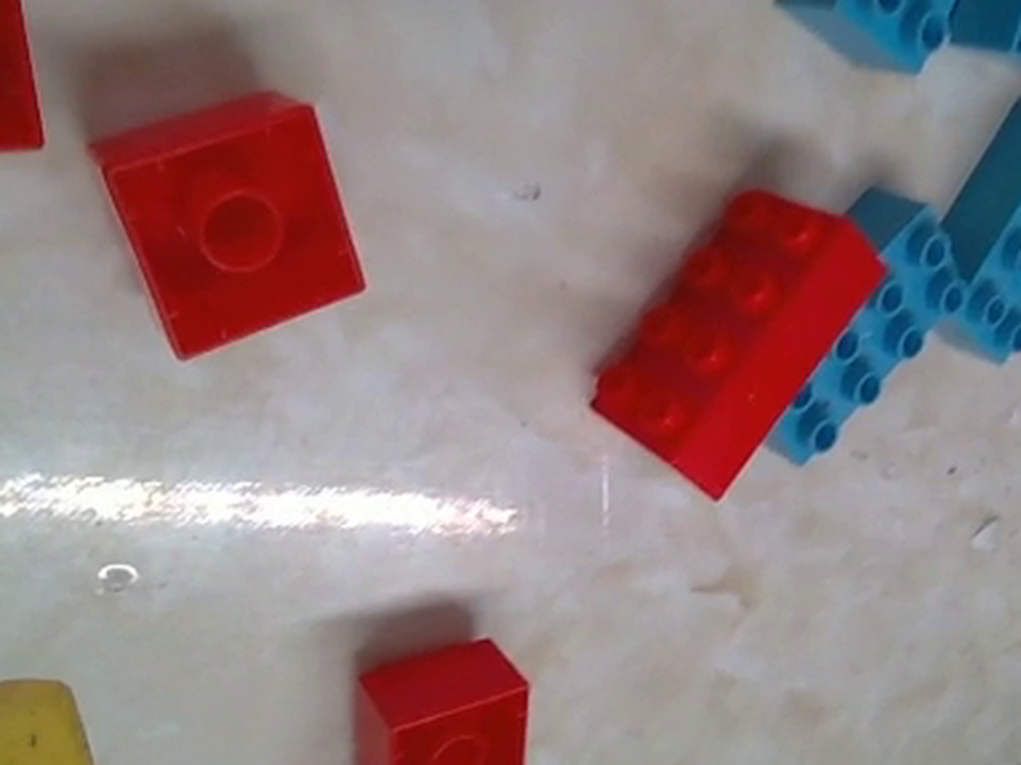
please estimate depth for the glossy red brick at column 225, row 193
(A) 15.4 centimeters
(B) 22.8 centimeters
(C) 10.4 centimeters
(A)
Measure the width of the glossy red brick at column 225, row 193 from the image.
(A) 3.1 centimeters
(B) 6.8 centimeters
(A)
